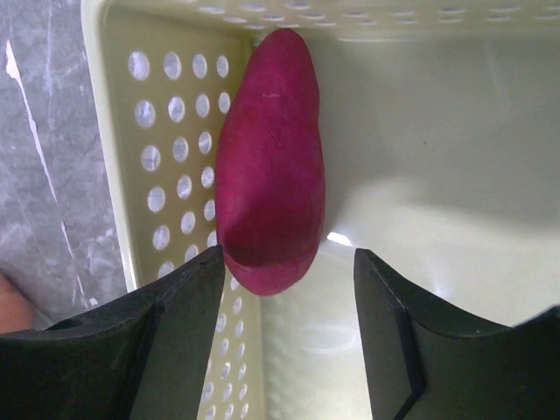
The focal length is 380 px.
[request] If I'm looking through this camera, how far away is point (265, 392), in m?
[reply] 0.246 metres
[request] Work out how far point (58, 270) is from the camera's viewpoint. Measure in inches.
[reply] 11.4 inches
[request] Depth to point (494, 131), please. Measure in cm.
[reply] 14.9 centimetres
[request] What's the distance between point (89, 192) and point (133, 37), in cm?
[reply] 16.0 centimetres
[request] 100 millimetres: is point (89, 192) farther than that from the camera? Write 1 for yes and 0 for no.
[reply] 1
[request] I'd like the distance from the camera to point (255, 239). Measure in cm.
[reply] 14.6 centimetres
